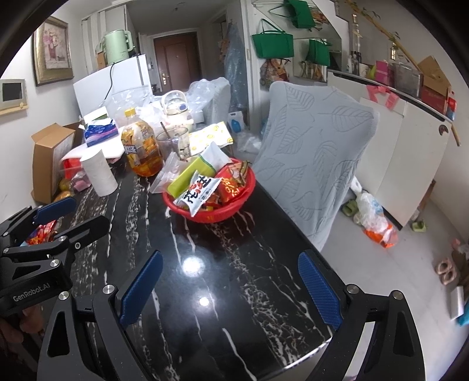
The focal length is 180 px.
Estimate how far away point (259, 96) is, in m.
1.821
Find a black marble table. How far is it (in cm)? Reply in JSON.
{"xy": [234, 263], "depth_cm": 27.2}
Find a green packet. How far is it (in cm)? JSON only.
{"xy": [189, 174], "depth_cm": 29.9}
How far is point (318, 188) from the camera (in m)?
0.506
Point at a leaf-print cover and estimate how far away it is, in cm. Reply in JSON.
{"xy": [317, 155], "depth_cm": 50.0}
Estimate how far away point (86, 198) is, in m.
0.443
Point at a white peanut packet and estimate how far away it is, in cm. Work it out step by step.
Pixel: (199, 192)
Opposite edges: (189, 184), (208, 199)
Size in the image = √((208 - 189)² + (199 - 184)²) = 24 px
True size ≈ 3.7 cm
Depth = focal length × true size / size in the image = 180 × 3.7 / 24 = 27.8 cm
